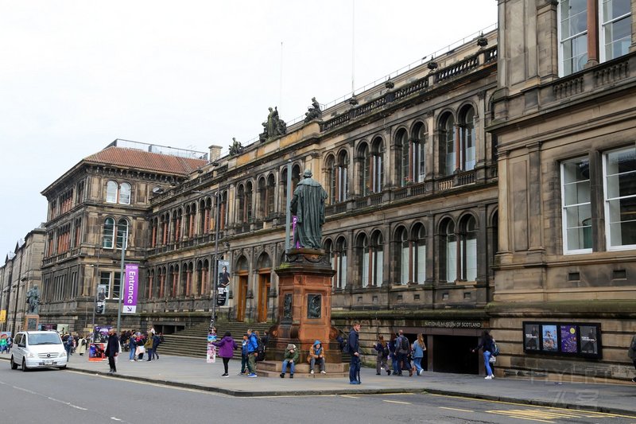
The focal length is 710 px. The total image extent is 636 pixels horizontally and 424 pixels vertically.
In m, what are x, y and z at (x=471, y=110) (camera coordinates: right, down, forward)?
(7.04, -4.68, 32.72)

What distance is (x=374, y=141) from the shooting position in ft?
128

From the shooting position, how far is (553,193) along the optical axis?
75.0 ft

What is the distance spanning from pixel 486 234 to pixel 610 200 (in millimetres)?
9522

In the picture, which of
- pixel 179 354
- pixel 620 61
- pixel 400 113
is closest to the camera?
pixel 620 61

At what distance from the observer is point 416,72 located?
1660 inches

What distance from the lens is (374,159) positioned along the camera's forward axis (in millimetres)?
38906

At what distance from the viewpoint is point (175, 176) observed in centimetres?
7631

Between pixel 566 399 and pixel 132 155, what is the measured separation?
220 ft

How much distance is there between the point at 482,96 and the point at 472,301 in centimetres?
907

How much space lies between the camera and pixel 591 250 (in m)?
21.6

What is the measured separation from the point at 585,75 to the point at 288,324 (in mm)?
12289

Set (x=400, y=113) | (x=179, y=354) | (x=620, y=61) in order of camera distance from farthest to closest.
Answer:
(x=179, y=354), (x=400, y=113), (x=620, y=61)

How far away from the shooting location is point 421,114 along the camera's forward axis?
35.3m

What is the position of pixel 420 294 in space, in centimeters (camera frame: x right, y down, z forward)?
(491, 395, 3394)

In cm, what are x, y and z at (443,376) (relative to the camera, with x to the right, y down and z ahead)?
(465, 611, 2642)

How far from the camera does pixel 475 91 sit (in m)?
32.0

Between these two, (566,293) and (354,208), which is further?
(354,208)

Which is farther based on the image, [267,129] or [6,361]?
[267,129]

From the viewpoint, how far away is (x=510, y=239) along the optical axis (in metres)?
24.1

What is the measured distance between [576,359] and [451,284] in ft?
37.6

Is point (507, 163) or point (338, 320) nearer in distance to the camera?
point (507, 163)

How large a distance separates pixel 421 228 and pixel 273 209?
16.1 m
